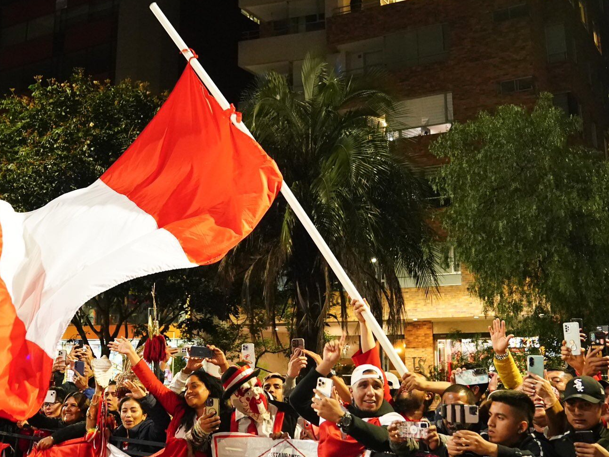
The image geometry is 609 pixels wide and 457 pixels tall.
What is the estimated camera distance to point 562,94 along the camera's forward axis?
29.3m

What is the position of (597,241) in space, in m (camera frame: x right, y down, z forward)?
(6.80, 0.32, 19.12)

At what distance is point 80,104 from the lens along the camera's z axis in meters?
23.6

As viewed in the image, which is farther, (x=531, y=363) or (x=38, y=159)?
(x=38, y=159)

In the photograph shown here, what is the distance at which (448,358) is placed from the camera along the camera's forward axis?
27.6m

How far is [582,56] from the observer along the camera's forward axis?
32510 mm

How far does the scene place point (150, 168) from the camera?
7.11 metres

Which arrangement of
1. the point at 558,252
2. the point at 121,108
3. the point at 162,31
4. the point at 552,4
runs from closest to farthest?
the point at 558,252, the point at 121,108, the point at 552,4, the point at 162,31

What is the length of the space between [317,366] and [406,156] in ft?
49.0

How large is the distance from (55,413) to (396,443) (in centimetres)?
411

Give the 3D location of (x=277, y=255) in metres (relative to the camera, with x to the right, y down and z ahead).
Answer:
(-0.52, 0.51, 15.17)

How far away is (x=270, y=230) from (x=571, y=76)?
18.1 m

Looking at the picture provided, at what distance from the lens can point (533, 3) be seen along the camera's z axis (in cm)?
2967

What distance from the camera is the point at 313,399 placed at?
4840 millimetres

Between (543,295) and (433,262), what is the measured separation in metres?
3.92

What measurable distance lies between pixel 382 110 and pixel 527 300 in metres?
6.77

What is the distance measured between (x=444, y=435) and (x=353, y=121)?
11.6 meters

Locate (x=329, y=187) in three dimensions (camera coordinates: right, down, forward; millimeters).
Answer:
(459, -749, 14860)

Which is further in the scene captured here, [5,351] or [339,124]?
[339,124]

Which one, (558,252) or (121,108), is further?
(121,108)

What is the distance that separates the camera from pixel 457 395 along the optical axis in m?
5.51

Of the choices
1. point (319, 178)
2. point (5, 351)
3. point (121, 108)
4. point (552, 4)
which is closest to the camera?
point (5, 351)

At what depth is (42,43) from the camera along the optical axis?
154ft
